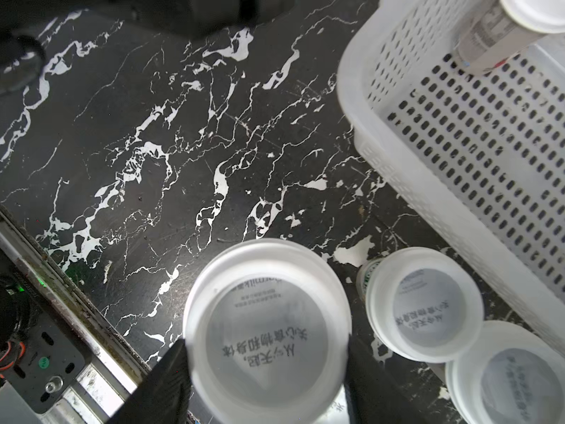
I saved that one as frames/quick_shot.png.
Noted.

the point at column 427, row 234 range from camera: 9.7 in.
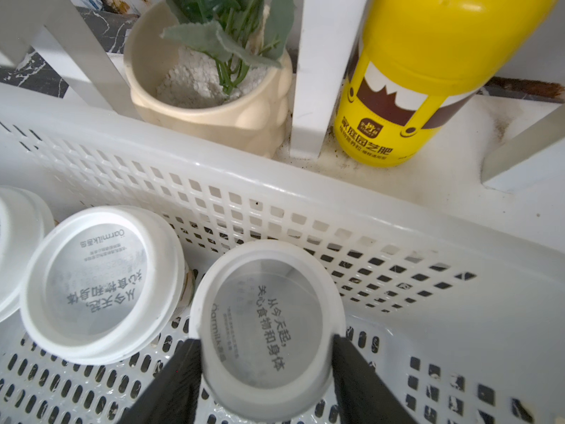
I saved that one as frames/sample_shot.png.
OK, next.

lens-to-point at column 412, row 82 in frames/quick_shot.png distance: 9.9 in.
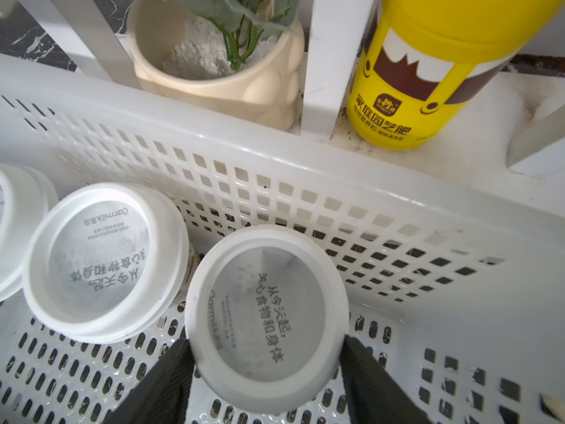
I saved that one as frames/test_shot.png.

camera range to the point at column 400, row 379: 6.2 in.
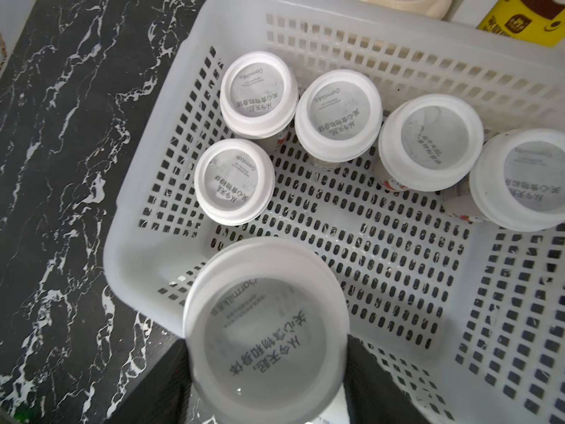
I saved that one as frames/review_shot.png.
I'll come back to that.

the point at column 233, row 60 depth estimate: 9.1 in.
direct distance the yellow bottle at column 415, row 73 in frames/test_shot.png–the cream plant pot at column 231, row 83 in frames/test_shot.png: 3.7 in.
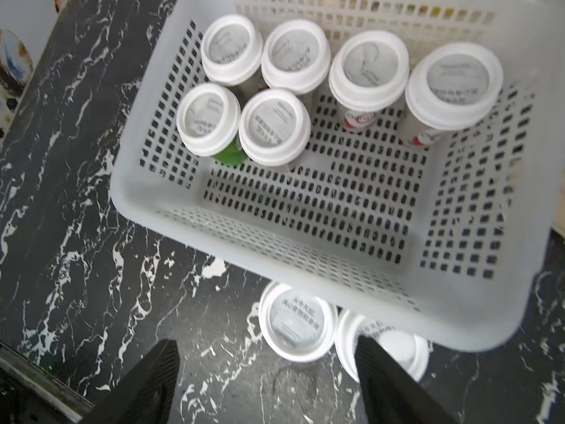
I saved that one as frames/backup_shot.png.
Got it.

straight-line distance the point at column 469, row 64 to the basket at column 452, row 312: 7.8 in.
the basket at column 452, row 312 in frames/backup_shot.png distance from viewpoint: 7.3 in.
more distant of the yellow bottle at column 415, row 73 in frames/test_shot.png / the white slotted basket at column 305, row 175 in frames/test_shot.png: The yellow bottle.
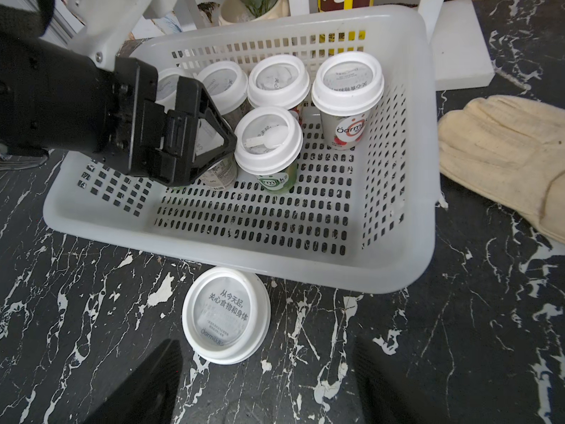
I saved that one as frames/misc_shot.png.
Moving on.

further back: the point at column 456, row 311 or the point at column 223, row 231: The point at column 223, row 231.
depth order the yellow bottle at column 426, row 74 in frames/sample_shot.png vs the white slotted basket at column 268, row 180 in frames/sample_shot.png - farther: The yellow bottle.
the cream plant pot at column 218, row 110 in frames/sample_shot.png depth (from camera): 4.7 in.
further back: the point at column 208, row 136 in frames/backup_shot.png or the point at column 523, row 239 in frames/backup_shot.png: The point at column 208, row 136 in frames/backup_shot.png.
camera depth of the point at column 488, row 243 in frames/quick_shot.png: 5.5 in.
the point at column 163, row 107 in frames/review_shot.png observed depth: 7.6 in.
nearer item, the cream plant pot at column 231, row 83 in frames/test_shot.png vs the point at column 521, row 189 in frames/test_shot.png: The cream plant pot at column 231, row 83 in frames/test_shot.png.
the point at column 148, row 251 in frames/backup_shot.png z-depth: 12.7 in.
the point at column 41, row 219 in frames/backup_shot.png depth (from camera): 14.0 in.
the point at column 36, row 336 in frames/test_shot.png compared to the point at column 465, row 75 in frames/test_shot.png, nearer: The point at column 465, row 75 in frames/test_shot.png.
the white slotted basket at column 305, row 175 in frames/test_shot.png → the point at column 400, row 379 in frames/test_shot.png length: 5.7 in.
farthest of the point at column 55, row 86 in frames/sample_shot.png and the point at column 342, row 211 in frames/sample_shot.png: The point at column 55, row 86 in frames/sample_shot.png.
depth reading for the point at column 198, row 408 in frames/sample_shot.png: 6.2 in.
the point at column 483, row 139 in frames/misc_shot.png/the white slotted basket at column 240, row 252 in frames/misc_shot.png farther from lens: The point at column 483, row 139 in frames/misc_shot.png.
